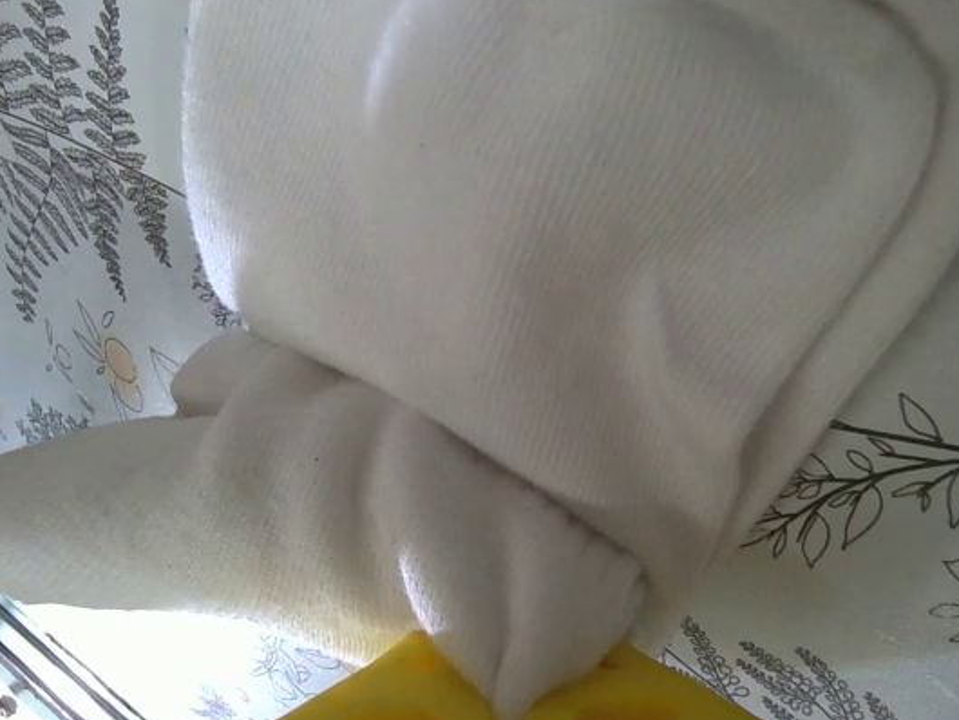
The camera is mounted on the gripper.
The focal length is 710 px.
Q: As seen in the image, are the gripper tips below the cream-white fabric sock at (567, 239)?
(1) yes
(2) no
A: (1) yes
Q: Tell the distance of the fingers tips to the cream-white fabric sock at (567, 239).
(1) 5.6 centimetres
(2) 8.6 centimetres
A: (1) 5.6 centimetres
